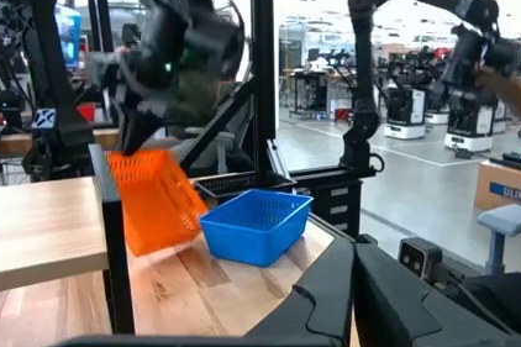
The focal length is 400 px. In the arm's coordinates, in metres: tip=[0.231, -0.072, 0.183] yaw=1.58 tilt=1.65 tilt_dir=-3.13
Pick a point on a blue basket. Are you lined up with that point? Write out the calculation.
Blue basket: at (262, 240)
Where the gripper would land if lowered vertically: below the picture
Offset right in the picture ≈ -0.086 m
Offset up in the picture ≈ 0.386 m
Picture right, in the arm's axes = (cos(yaw), sin(yaw)) = (cos(1.58), sin(1.58)) = (-0.009, 1.000)
Picture up, in the arm's axes = (-sin(yaw), cos(yaw)) = (-1.000, -0.009)
Move = offset right * picture right + offset up * picture up = -0.086 * (-0.009, 1.000) + 0.386 * (-1.000, -0.009) = (-0.385, -0.089) m
Target = tip + move = (0.231, -0.072) + (-0.385, -0.089) = (-0.154, -0.161) m
Length of the move = sqrt((-0.385)^2 + (-0.089)^2) = 0.395 m
Lined up (within 0.02 m)? 0.395 >= 0.02, so no
